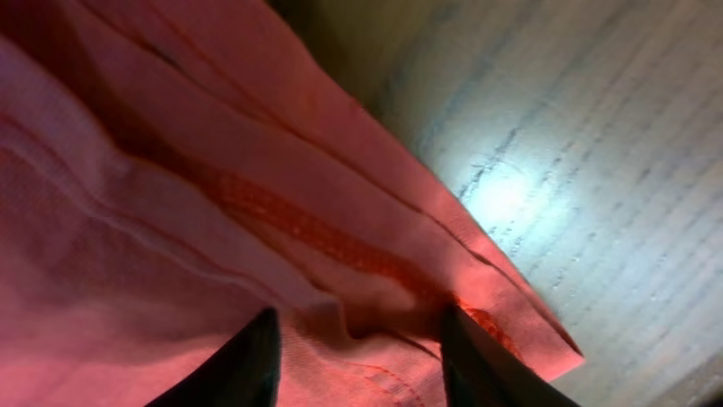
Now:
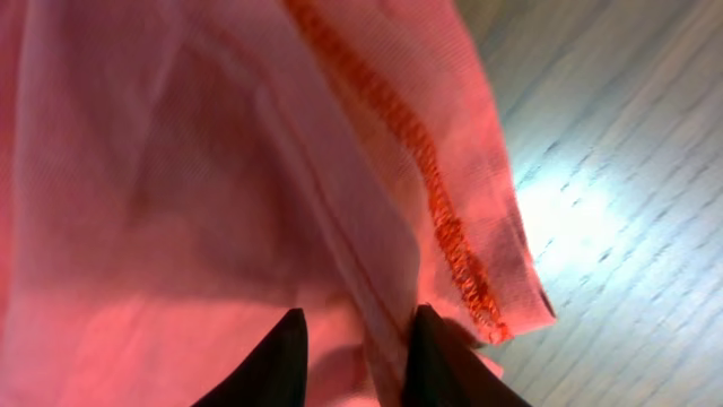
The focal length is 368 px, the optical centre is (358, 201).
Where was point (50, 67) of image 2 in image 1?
out of view
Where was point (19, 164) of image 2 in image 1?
out of view
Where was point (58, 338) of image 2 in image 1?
out of view
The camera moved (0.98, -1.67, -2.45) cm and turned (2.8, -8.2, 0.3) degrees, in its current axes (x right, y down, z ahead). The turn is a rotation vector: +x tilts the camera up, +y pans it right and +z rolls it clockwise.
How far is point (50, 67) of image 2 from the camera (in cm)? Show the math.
Match in image 1: out of view, so can't triangulate
Depth by eye ~ 8.9 cm
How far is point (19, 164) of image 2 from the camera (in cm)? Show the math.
Match in image 1: out of view, so can't triangulate
Depth by eye ~ 10.0 cm
